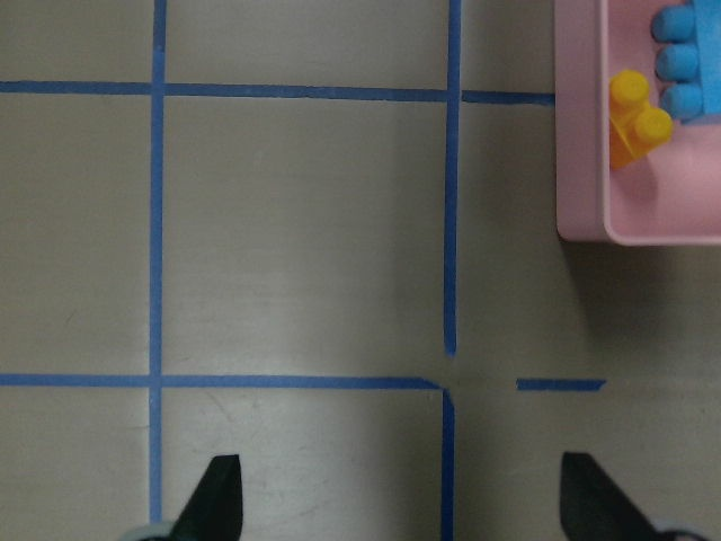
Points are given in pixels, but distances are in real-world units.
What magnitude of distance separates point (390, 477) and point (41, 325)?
312 millimetres

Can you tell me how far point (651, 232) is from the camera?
1.402ft

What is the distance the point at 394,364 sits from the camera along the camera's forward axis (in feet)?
1.41

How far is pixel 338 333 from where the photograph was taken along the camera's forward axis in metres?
0.43

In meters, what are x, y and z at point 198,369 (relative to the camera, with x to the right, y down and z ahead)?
(-0.135, 0.079, 0.428)

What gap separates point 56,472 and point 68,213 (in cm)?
21.3

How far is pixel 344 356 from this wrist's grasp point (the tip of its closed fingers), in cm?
27.1

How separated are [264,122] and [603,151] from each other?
0.26 meters

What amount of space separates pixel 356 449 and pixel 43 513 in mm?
263

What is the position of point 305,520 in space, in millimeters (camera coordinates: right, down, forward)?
(-47, 204, 431)

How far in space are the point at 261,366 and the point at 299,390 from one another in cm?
3.6

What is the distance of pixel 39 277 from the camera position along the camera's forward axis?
425mm

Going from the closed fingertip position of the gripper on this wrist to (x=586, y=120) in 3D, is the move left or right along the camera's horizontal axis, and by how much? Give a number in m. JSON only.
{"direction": "right", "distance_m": 0.140}

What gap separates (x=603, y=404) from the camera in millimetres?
432

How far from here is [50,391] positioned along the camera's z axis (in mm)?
426

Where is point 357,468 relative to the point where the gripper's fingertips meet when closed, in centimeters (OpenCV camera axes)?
(-1.7, 10.4, 27.0)

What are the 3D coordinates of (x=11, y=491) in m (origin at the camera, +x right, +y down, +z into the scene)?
(-0.289, 0.180, 0.427)

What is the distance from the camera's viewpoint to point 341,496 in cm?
43.1

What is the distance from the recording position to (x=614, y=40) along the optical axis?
42.5 cm

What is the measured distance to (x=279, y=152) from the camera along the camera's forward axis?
42.6 cm

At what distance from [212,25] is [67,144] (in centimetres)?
15.3

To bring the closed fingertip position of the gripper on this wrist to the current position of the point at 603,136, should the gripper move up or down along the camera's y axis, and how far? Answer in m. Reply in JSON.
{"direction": "up", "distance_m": 0.143}
